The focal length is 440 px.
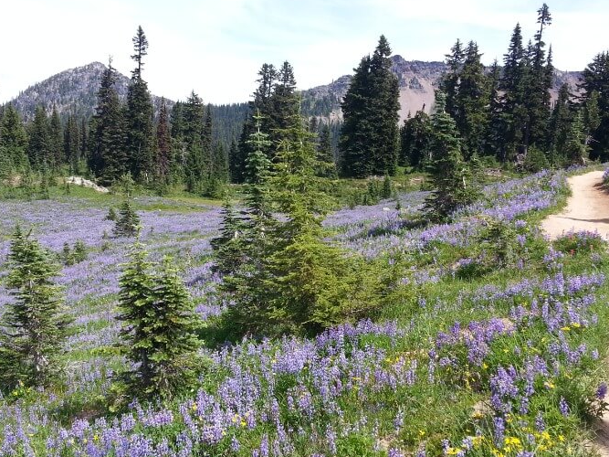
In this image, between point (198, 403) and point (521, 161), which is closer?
point (198, 403)

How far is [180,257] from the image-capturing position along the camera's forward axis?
2458cm

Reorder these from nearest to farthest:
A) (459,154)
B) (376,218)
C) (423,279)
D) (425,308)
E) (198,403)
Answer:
(198,403), (425,308), (423,279), (459,154), (376,218)

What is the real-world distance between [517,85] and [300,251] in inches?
2693

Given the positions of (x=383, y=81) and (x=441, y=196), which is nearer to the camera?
(x=441, y=196)

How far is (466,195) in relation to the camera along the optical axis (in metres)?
20.2

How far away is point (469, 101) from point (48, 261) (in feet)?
211

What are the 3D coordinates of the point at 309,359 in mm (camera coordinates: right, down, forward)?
(71, 2173, 7211)

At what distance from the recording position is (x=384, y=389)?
6.23 meters

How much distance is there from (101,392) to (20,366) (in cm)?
262

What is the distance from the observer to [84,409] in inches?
321

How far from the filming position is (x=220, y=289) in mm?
11689

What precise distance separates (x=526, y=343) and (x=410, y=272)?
4.76 metres

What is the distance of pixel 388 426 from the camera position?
5474mm

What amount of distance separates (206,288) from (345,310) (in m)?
8.97

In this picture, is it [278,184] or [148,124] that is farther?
[148,124]

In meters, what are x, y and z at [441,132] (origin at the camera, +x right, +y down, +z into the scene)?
(5.88, -4.13, 19.26)

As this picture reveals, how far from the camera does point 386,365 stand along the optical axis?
6.85 m

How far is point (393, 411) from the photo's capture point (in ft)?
18.8

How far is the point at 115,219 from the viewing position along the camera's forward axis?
3894 cm

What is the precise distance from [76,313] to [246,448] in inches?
587

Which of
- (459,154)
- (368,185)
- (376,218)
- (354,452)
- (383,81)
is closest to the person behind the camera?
(354,452)

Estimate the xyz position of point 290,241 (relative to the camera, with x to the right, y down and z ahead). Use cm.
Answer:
(-29, 28, 902)
